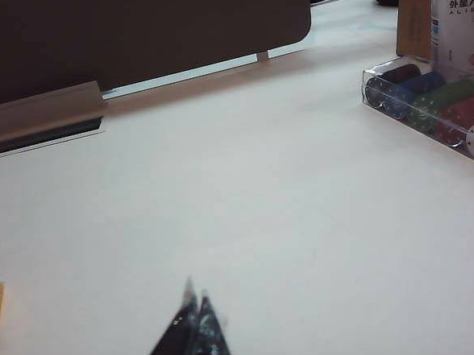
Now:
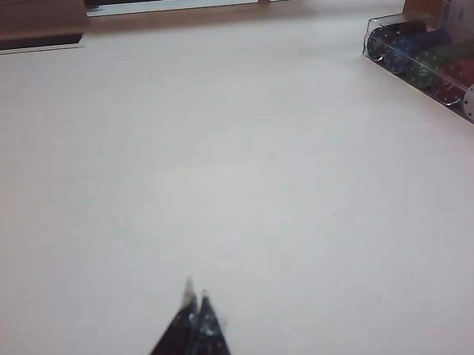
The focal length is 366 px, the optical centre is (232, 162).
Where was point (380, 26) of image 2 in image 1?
[375, 76]
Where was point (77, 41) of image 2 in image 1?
[98, 126]
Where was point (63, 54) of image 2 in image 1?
[86, 141]
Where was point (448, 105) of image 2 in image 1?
[453, 147]
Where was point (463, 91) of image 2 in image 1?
[464, 133]
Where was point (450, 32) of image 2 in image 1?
[443, 72]
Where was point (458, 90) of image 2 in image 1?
[459, 133]
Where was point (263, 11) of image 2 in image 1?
[263, 69]
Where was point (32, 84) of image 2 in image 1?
[62, 176]
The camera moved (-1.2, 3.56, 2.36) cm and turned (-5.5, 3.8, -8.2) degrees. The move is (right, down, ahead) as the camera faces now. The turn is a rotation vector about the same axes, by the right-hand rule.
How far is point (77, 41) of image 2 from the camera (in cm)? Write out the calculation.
Same point in image 1: (98, 126)
Lens distortion: small
Without the rotation = (98, 126) rotated by (5.5, -3.8, 8.2) degrees = (77, 67)
Parallax in y = 67 - 41 = 26 px
Pixels from centre = 67 - 162 = -95 px
Depth = (focal length · move down - pixels from centre · move ahead) / parallax = (366 · 3.56 - (-95) · 2.36) / 26 = (1302.96 - (-224.2)) / 26 = 1527.16 / 26 = 58.7 cm
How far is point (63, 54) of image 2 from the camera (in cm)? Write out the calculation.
Same point in image 1: (86, 141)
Lens distortion: small
Without the rotation = (86, 141) rotated by (5.5, -3.8, 8.2) degrees = (62, 81)
Parallax in y = 81 - 54 = 27 px
Pixels from centre = 81 - 162 = -81 px
Depth = (focal length · move down - pixels from centre · move ahead) / parallax = (366 · 3.56 - (-81) · 2.36) / 27 = (1302.96 - (-191.16)) / 27 = 1494.12 / 27 = 55.3 cm
